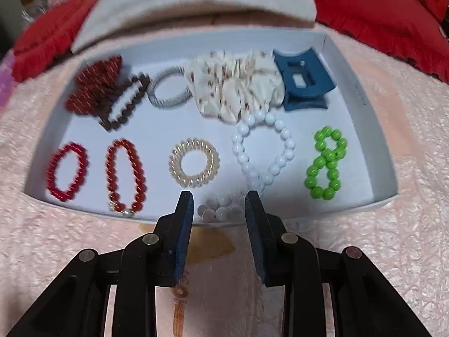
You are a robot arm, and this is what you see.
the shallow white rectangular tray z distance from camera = 149 mm
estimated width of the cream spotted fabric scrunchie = 79 mm
